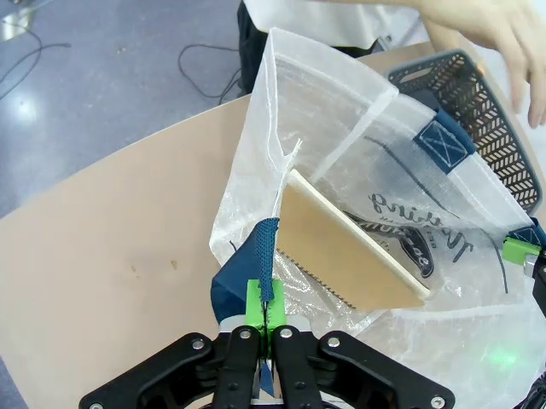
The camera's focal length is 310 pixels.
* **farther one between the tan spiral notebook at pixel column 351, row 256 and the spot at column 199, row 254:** The spot at column 199, row 254.
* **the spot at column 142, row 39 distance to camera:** 1.41 m.
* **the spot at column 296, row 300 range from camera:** 0.42 m.
